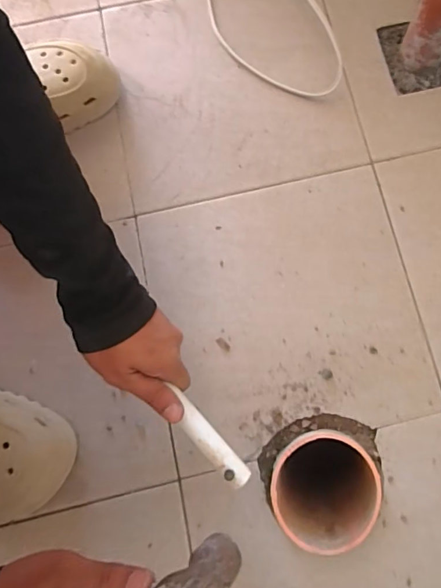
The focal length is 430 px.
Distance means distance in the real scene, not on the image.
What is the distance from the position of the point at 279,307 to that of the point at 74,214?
0.248 meters

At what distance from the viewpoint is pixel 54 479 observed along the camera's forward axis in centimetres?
46.2

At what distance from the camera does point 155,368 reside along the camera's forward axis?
0.397 meters

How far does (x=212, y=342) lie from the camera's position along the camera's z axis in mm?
506

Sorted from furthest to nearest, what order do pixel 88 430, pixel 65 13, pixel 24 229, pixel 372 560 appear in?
pixel 65 13, pixel 88 430, pixel 372 560, pixel 24 229

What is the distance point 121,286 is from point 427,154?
1.293 feet

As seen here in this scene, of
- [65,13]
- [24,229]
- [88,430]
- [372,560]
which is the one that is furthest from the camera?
[65,13]

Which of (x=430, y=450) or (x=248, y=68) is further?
(x=248, y=68)

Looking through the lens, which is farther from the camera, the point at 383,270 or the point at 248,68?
the point at 248,68

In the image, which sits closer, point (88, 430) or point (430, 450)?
point (430, 450)

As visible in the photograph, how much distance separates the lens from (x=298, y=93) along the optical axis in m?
0.517

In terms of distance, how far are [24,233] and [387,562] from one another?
45.6 centimetres

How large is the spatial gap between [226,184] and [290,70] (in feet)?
0.565

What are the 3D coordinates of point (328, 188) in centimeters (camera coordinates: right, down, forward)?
(13.6, -13.2, 50.6)

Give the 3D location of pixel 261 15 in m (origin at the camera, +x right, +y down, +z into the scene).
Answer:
(0.058, -0.379, 0.542)

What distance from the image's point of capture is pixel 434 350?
0.462 meters

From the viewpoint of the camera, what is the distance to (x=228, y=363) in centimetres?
49.9

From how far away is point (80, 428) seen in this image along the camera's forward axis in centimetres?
51.3

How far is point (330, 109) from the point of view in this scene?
511mm

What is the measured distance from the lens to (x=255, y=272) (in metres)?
0.505

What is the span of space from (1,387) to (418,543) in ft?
1.545

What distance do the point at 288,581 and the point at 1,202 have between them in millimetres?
440

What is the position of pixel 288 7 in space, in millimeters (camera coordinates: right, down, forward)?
(93, -388, 531)
